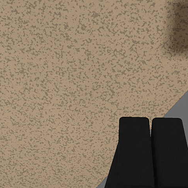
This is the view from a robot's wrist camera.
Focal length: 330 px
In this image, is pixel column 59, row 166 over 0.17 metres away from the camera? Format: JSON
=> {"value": true}
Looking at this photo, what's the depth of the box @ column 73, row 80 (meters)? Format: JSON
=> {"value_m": 0.207}
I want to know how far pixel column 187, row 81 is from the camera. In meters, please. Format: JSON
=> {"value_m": 0.201}
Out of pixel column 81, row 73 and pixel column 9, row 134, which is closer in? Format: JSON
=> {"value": "pixel column 81, row 73"}
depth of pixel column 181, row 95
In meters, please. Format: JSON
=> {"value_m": 0.207}
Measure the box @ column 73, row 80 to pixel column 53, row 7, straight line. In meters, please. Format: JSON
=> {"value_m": 0.047}
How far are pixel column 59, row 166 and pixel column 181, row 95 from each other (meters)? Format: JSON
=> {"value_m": 0.105}
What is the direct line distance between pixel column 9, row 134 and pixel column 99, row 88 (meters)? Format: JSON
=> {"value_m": 0.074}
